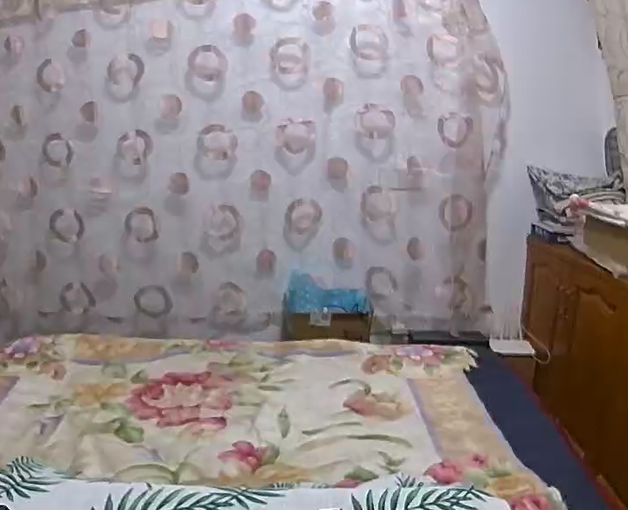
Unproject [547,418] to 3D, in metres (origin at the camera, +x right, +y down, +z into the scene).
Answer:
(0.569, 0.338, 1.147)

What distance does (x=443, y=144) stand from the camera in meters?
2.113

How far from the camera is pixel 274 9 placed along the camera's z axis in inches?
79.22

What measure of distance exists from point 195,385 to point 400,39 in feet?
5.168

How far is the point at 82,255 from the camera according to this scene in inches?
83.24

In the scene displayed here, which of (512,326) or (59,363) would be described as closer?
(59,363)

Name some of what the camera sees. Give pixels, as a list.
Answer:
- ring-patterned curtain (228, 145)

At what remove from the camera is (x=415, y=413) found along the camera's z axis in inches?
45.58

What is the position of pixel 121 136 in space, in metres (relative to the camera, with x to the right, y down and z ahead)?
(-0.742, -0.499, 2.050)

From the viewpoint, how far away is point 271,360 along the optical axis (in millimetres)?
1414

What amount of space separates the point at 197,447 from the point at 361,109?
1533 millimetres

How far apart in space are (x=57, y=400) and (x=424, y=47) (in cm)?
185.2

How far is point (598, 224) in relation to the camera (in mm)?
1678

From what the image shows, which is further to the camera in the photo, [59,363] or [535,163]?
[535,163]

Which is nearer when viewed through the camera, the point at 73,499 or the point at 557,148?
the point at 73,499

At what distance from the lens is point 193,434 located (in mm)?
1026

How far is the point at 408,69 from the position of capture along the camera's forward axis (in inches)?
81.64

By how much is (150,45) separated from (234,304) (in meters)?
1.126
